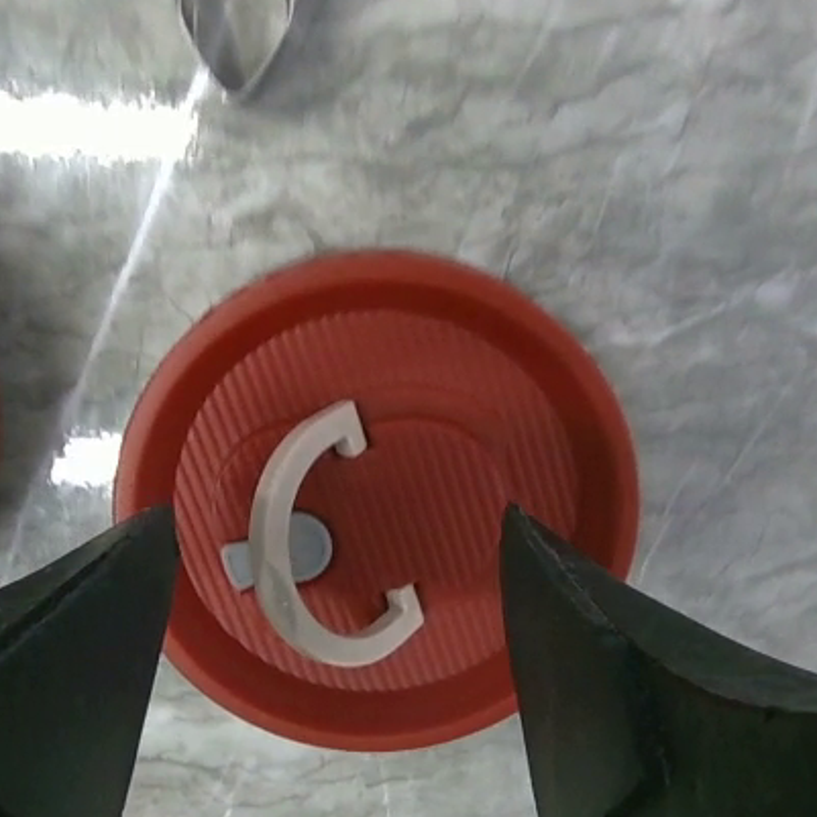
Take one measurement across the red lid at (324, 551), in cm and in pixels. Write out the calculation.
Real size ~ 11.4 cm
Edges: (208, 696), (528, 300)
Apparent size = sqrt((528 - 208)**2 + (696 - 300)**2) = 509 px
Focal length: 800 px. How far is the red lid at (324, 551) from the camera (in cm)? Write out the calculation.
Depth = focal length * real size / apparent size = 800 * 11.4 / 509 = 17.9 cm
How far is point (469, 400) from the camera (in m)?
0.17
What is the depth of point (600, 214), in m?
0.18
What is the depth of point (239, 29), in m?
0.17
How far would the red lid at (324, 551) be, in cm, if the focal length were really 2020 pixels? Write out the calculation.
Depth = focal length * real size / apparent size = 2020 * 11.4 / 509 = 45.2 cm
